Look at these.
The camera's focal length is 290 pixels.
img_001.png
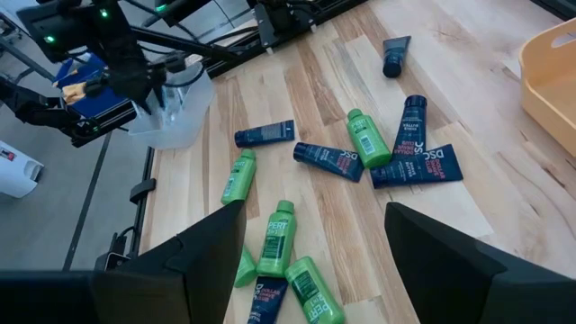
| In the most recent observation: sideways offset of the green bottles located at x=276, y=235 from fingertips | Left by 26 millimeters |
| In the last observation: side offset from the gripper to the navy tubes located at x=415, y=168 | Right by 144 millimeters |
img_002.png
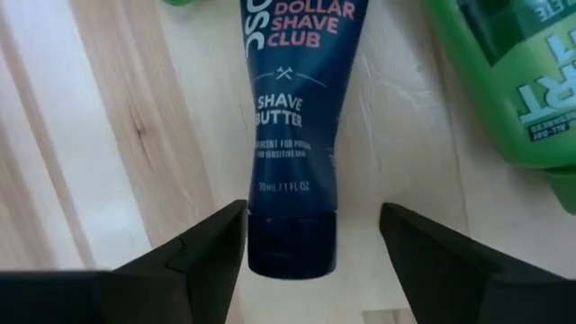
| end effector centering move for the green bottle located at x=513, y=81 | Right by 41 millimeters / up by 50 millimeters |
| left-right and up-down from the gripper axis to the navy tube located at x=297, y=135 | Left by 8 millimeters / up by 35 millimeters |
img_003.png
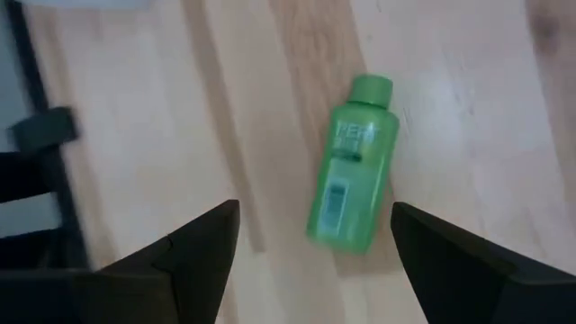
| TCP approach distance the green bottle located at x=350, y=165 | 50 millimeters |
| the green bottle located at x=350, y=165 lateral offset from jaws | Right by 22 millimeters |
